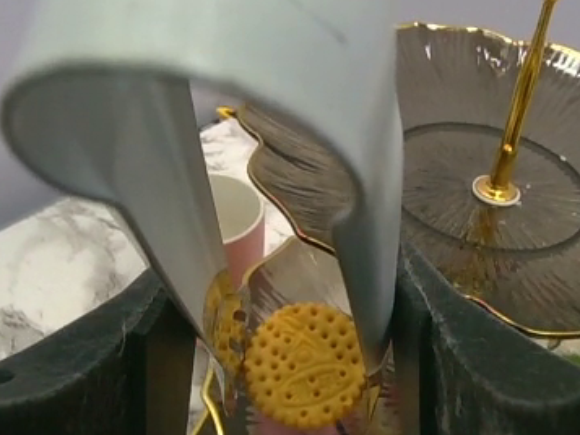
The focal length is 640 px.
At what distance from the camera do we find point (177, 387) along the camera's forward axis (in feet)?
0.395

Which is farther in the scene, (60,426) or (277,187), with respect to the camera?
(277,187)

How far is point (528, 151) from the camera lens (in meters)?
0.232

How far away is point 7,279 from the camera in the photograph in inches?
20.14

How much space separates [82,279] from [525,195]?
390 mm

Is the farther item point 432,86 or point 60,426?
point 432,86

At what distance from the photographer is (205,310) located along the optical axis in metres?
0.127

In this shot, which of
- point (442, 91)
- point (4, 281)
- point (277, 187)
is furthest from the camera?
point (4, 281)

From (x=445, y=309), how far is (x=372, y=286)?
1.6 centimetres

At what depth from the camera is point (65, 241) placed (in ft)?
1.805

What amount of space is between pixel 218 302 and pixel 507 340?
6.5 cm

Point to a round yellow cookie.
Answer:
[309,362]

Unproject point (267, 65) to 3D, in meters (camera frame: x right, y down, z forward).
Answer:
(-0.003, -0.019, 0.077)

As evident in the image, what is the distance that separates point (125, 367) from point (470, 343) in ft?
0.159

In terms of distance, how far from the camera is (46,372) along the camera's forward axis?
0.081 metres

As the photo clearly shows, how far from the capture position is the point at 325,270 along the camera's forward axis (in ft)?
1.069

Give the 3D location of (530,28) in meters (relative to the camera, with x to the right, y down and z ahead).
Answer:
(0.194, -0.152, 0.492)

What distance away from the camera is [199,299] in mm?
122
